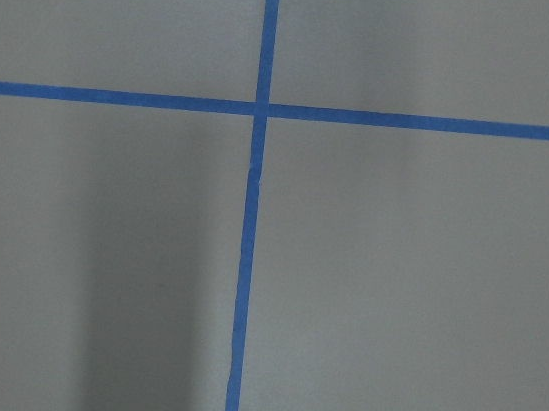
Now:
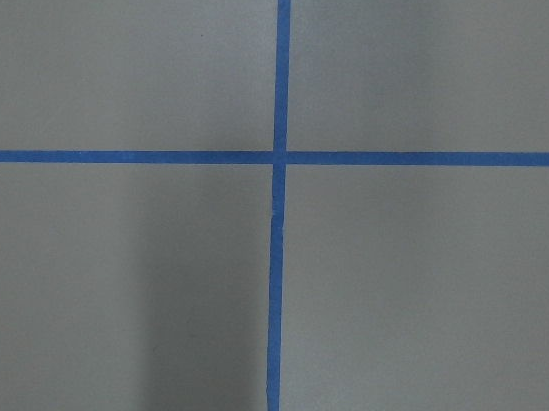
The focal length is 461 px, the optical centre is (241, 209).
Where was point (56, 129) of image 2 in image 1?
[25, 60]
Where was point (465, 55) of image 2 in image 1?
[454, 20]
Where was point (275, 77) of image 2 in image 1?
[262, 25]
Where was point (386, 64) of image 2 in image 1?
[376, 22]
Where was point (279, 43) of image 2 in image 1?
out of view
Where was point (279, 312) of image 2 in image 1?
[250, 266]
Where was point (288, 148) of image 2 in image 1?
[271, 100]
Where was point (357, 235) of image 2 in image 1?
[333, 193]
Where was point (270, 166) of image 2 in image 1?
[251, 117]
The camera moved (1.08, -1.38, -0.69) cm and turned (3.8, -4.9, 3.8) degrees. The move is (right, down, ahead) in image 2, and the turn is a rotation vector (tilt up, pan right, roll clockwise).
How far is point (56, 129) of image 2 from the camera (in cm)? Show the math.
Same point in image 1: (25, 60)
Lens distortion: small
With the camera's turn undone = (25, 60) rotated by (-3.8, 4.9, -3.8) degrees = (67, 110)
Disparity in y = 110 - 129 = -19 px
Pixels from centre = 110 - 209 = -99 px
Depth = (focal length * move down - pixels from centre * move ahead) / disparity = (461 * (-1.38) - (-99) * (-0.69)) / (-19) = (-636.18 - 68.31) / (-19) = -704.49 / (-19) = 37.1 cm
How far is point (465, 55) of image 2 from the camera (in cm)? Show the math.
Same point in image 1: (454, 20)
Lens distortion: small
With the camera's turn undone = (454, 20) rotated by (-3.8, 4.9, -3.8) degrees = (485, 33)
Disparity in y = 33 - 55 = -22 px
Pixels from centre = 33 - 209 = -176 px
Depth = (focal length * move down - pixels from centre * move ahead) / disparity = (461 * (-1.38) - (-176) * (-0.69)) / (-22) = (-636.18 - 121.44) / (-22) = -757.62 / (-22) = 34.4 cm
